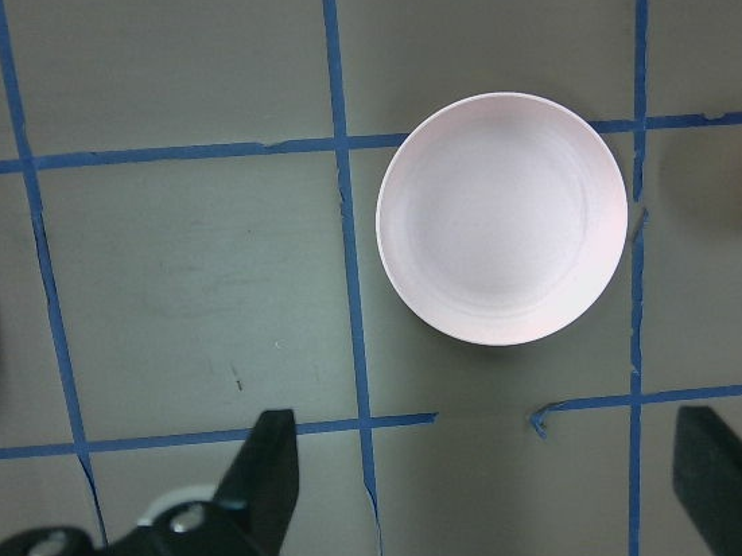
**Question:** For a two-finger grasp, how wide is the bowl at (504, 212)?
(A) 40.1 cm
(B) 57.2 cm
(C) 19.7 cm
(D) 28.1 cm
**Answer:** (C)

